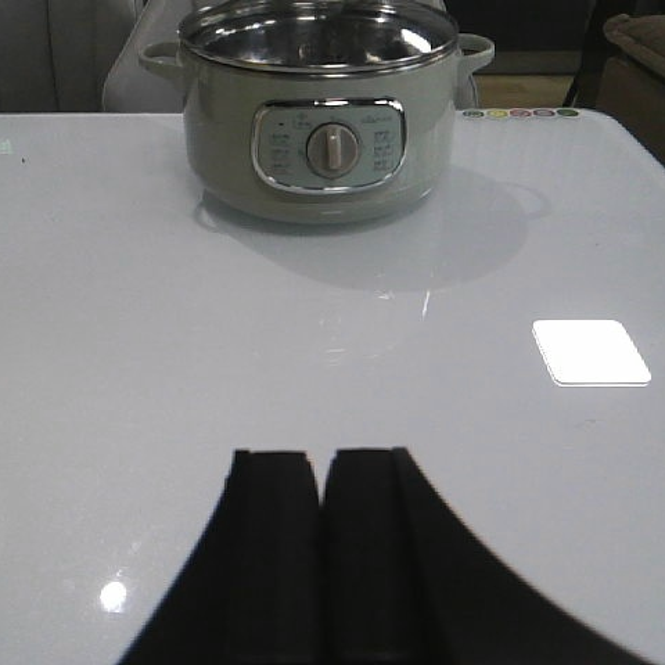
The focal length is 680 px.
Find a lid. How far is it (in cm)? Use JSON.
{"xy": [268, 35], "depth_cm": 65.5}
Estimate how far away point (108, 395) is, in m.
0.432
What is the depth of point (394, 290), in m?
0.523
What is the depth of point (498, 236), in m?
0.592
